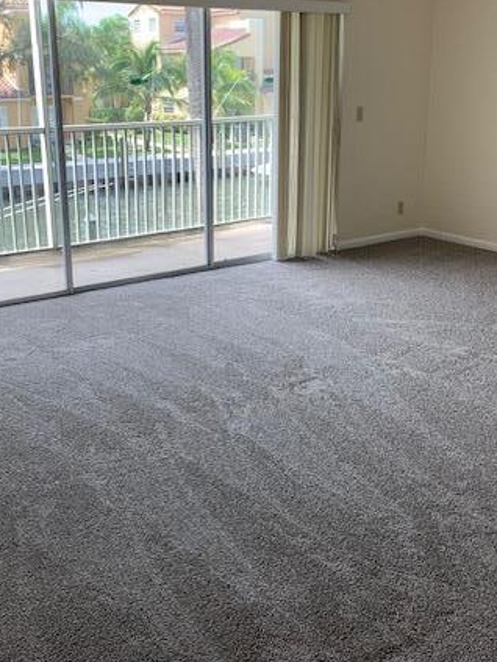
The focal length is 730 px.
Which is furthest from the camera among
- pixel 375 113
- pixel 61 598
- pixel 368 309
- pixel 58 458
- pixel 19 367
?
pixel 375 113

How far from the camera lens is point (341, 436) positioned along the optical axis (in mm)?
2973

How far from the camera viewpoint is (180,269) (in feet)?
17.2

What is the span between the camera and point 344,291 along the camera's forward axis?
4772mm

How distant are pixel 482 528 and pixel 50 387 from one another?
1945 mm

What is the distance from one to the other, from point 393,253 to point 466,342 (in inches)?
75.0

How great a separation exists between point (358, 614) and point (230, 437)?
3.38 ft

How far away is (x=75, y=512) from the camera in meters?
2.46

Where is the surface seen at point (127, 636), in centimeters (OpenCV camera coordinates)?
(-32, 79, 196)

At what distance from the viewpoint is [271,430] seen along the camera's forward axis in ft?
9.89

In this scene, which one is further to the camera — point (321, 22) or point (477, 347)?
point (321, 22)

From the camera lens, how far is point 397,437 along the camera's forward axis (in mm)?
2962

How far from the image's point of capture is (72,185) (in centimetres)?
531

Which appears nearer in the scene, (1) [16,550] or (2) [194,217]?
(1) [16,550]

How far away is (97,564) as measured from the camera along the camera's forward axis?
222 centimetres

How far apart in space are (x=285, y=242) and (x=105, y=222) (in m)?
1.42

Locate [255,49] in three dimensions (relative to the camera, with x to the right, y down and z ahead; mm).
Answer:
(57, -2233, 5601)

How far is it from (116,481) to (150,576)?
1.76 ft

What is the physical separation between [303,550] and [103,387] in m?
1.42

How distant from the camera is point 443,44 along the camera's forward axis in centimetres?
573

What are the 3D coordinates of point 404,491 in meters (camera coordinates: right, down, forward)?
(0.54, 0.55, 2.61)

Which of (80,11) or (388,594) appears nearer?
(388,594)

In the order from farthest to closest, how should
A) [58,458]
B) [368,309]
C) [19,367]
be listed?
[368,309]
[19,367]
[58,458]
